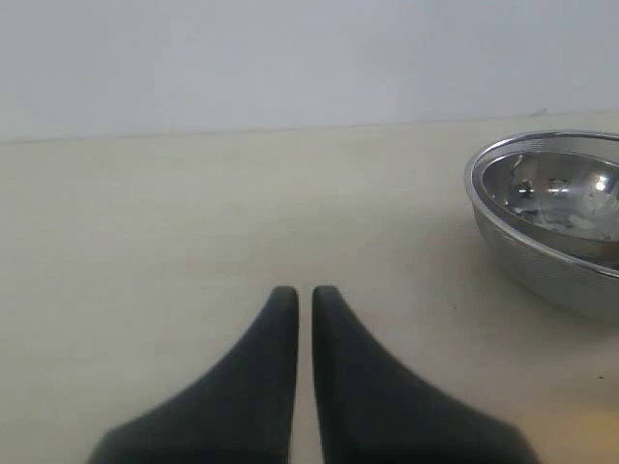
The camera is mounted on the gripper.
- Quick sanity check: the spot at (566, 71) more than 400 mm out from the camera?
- Yes.
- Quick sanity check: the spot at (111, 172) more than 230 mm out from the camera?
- Yes.
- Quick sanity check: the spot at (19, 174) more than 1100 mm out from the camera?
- No.
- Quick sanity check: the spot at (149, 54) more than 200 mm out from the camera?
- Yes.
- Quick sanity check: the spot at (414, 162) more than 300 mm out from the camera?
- Yes.
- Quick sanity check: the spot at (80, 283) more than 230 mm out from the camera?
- Yes.
